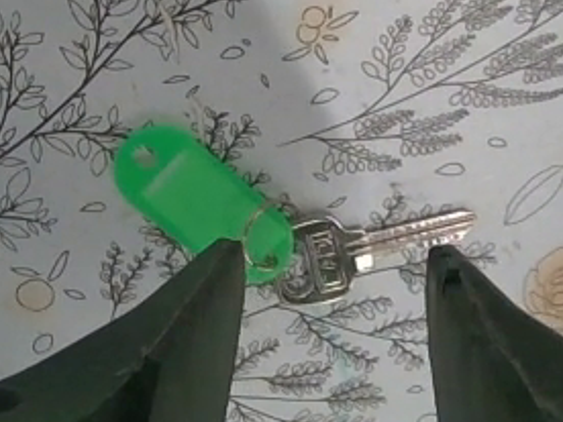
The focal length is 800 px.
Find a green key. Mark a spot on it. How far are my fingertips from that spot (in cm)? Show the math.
Where the fingertips would meet: at (323, 257), depth ≈ 14.9 cm
Green key: at (172, 178), depth ≈ 18.5 cm
Forward = object depth − fingertip depth = 18.5 − 14.9 = 3.6 cm
Right of the fingertips ≈ -3.6 cm
Down from the fingertips ≈ -1.4 cm
Distance = √(forward² + right² + down²) = √(3.6² + (-3.6)² + (-1.4)²) = 5.3 cm
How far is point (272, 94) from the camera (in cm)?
18.5
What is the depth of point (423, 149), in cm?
19.4
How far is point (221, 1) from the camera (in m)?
0.177
